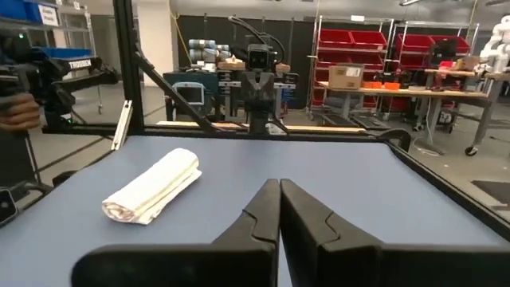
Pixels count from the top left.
### The length of the towel located at (135,204) is what?
(a) 0.1 metres
(b) 0.3 metres
(c) 0.2 metres
(d) 0.5 metres
c

### Pick the farther one: the paper tag located at (356,18) or the towel located at (135,204).
(a) the towel
(b) the paper tag
b

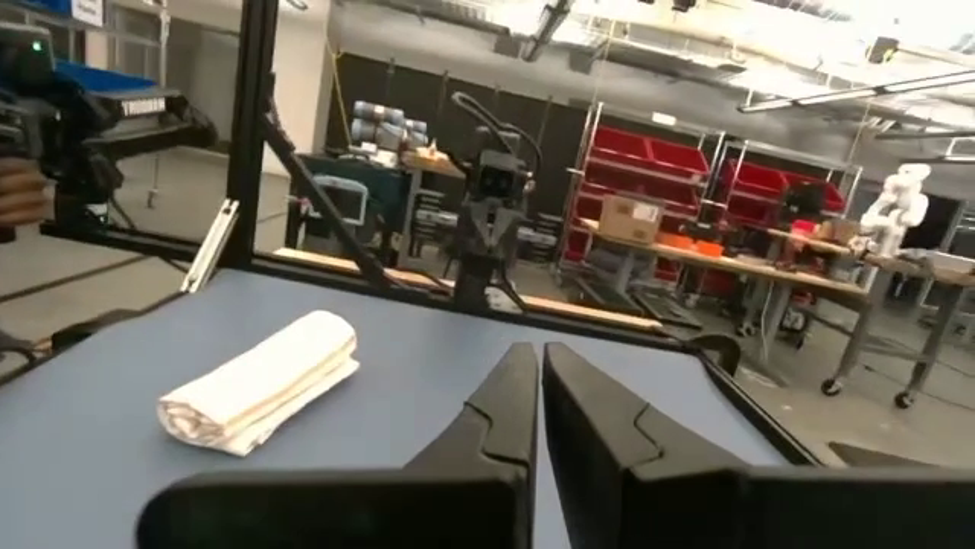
### Pick the farther one: the paper tag located at (645,211) or the towel located at (229,409).
(a) the paper tag
(b) the towel
a

